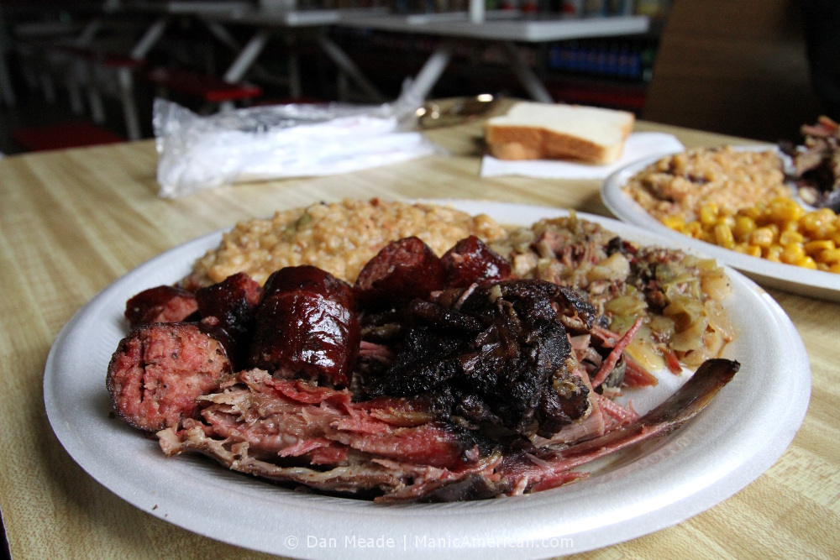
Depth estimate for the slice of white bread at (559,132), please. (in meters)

0.520

